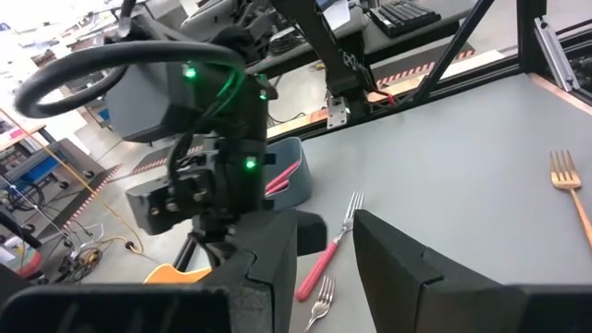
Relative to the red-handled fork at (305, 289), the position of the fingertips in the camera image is higher.
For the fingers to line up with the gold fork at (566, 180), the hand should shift 12.8 inches to the right.
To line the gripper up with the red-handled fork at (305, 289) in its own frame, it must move 9.3 inches down.
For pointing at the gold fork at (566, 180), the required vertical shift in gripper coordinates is down.
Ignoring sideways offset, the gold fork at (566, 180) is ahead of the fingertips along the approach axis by 9.8 inches.
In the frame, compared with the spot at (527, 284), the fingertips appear higher.
